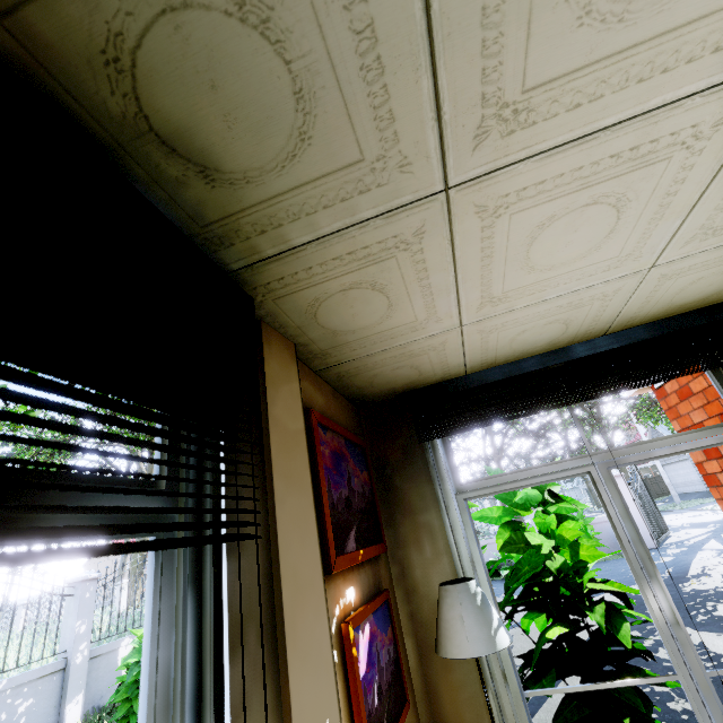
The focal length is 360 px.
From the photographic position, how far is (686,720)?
11.7 feet

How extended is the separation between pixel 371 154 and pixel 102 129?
2.19ft

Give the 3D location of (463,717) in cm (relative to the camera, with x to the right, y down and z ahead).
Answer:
(61, 213, 216)

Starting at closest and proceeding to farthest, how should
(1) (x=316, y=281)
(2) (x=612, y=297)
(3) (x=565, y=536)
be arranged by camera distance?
(1) (x=316, y=281) < (2) (x=612, y=297) < (3) (x=565, y=536)

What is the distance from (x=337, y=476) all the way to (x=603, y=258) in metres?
1.72

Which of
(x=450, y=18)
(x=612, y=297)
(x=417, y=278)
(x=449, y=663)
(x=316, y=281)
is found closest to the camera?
(x=450, y=18)

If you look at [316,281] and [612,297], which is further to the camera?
[612,297]

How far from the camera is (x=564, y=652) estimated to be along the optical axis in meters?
2.57

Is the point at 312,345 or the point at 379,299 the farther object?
the point at 312,345

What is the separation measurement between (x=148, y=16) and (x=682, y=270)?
8.28 feet

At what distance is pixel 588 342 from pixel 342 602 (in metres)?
2.34

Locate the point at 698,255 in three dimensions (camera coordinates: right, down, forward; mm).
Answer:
(1744, -546, 1870)

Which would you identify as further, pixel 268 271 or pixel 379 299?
pixel 379 299

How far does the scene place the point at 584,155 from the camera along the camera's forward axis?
3.86ft

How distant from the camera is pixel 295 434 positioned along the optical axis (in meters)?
1.60

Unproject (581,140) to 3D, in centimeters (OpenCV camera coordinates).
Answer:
(68, -69, 113)

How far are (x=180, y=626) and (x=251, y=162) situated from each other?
1181 mm

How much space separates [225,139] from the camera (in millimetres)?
926

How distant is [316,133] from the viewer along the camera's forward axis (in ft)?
3.14

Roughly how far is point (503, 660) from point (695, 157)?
2.75 metres

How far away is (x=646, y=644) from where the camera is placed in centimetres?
539

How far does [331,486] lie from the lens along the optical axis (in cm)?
184

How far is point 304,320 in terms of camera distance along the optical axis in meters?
1.72
